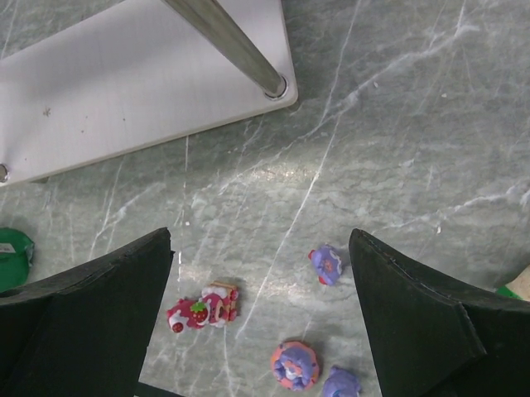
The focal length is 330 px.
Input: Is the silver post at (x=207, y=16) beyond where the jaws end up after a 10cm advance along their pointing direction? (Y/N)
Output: Y.
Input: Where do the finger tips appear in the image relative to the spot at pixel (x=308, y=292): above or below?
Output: Above.
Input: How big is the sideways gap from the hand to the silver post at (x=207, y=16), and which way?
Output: 37mm to the left.
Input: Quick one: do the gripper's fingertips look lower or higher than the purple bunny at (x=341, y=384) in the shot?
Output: Higher.
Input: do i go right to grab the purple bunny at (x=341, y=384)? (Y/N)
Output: Y.
